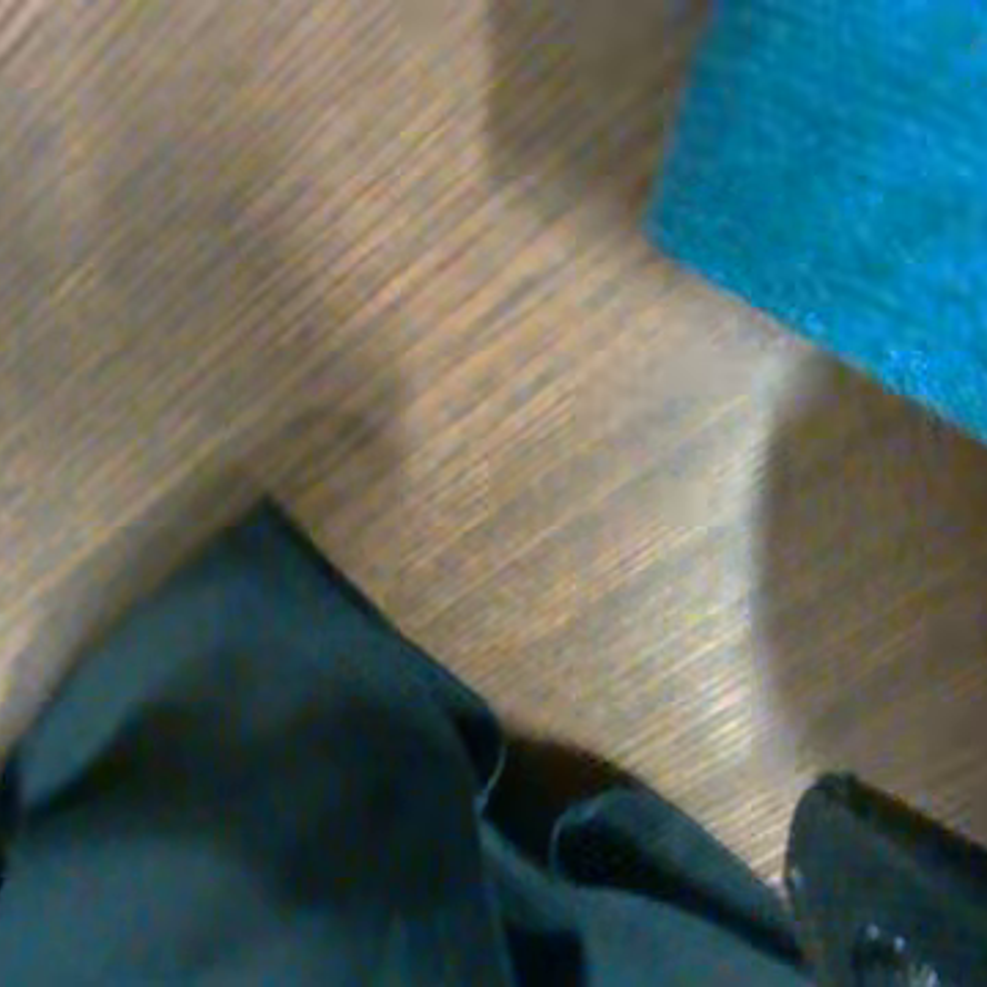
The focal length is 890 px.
Prompt: From the tips of the fingers, how far forward along the approach axis is the denim at [969, 182]? I need it in mm. Roughly is fine. Say it as you would aloud.
Response: thirty millimetres

Prompt: The denim at [969, 182] on the left side of the tool?
Response: nope

